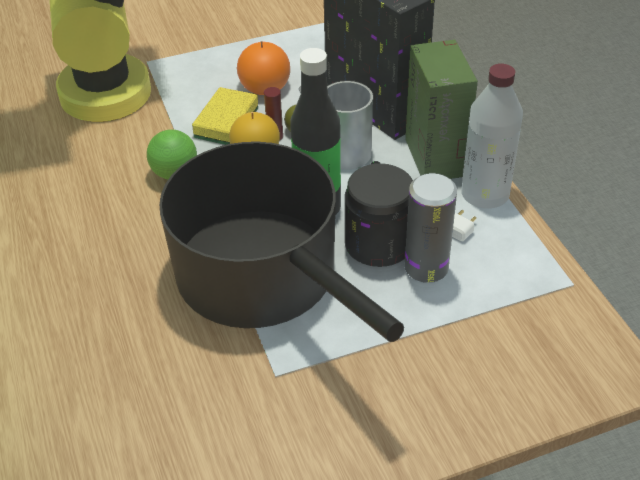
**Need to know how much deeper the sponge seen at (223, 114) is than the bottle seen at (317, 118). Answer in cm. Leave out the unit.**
22.8

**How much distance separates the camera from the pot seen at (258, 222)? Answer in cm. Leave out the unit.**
119.0

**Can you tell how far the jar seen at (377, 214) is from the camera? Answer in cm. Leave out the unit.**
107.1

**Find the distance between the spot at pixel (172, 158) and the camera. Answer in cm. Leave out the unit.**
121.1

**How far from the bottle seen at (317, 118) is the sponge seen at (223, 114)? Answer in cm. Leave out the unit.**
26.6

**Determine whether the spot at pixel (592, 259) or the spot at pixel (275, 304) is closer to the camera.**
spot at pixel (275, 304)

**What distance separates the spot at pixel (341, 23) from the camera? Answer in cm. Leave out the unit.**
127.3

